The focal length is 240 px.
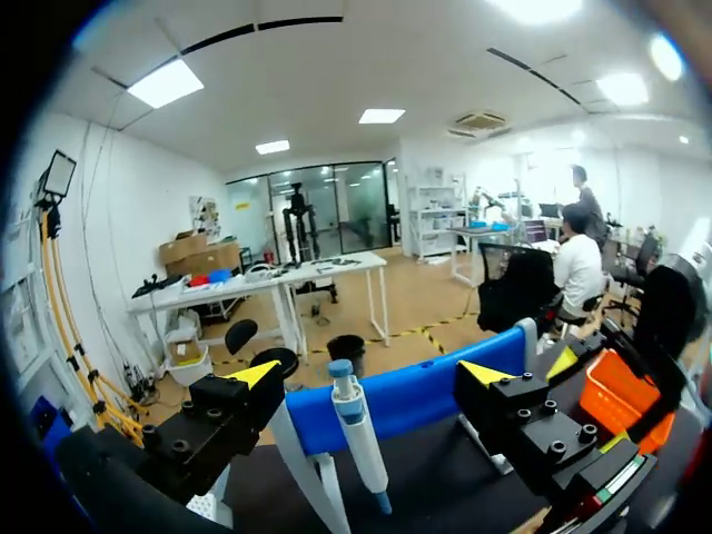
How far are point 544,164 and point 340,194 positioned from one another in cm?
516.9

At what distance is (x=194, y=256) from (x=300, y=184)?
1678 mm

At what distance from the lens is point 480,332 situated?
1.966 m

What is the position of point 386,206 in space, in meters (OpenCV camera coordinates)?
(0.493, -1.818, 5.767)

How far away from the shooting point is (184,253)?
2.303 meters

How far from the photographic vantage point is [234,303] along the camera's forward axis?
2940mm

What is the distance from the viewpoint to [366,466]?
15.7 cm

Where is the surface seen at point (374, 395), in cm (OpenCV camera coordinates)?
(0.6, 10.5, 19.3)

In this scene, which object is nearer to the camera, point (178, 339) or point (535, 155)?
point (178, 339)

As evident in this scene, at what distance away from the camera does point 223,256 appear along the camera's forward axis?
2.599 meters

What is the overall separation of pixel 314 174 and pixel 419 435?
18.777 ft

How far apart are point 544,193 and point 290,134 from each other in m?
5.750

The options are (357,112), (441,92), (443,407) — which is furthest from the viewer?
(357,112)

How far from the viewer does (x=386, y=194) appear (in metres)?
5.653

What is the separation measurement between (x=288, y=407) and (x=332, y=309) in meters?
2.722

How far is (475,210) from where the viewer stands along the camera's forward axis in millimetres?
2635

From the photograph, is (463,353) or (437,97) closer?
(463,353)

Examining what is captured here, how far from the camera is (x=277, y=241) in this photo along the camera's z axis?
5.384 metres

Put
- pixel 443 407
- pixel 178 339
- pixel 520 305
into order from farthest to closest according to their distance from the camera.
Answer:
pixel 178 339 > pixel 520 305 > pixel 443 407

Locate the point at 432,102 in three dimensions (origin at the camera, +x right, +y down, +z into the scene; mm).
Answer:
(904, -2441, 2527)

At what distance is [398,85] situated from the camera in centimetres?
203.5

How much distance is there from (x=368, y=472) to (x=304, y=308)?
291.6 centimetres
